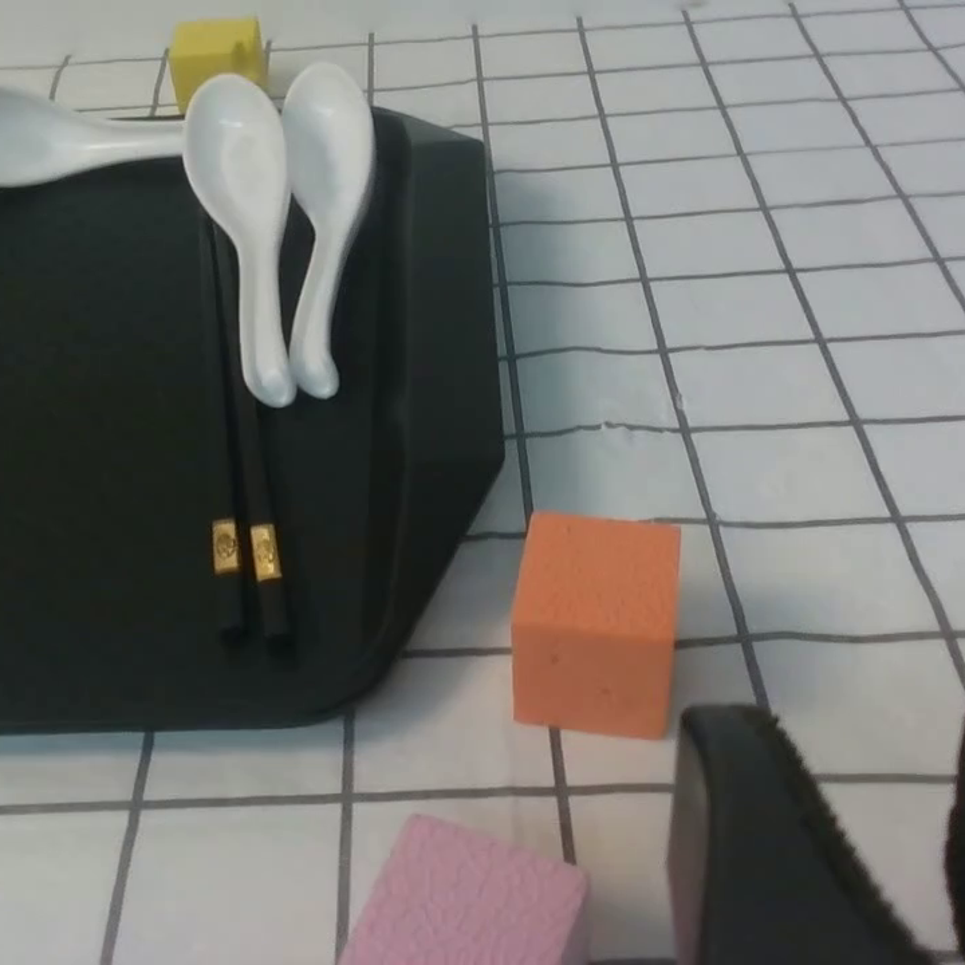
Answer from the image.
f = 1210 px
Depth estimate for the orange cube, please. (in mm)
260 millimeters.
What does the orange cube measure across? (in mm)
34 millimeters.
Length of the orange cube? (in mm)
49 millimeters.
